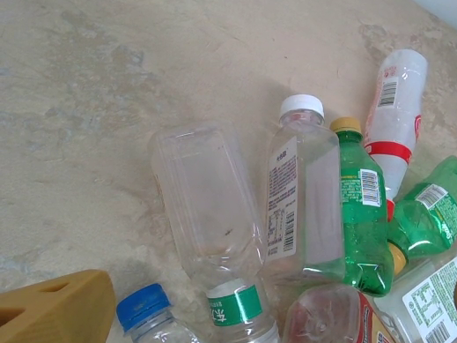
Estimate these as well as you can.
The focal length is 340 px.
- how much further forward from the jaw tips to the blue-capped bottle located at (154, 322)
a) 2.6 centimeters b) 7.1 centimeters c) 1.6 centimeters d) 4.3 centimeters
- b)
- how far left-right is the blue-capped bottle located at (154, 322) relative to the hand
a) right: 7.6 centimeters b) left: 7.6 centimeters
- b)
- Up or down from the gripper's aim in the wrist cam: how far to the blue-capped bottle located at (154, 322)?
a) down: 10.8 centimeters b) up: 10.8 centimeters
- a)
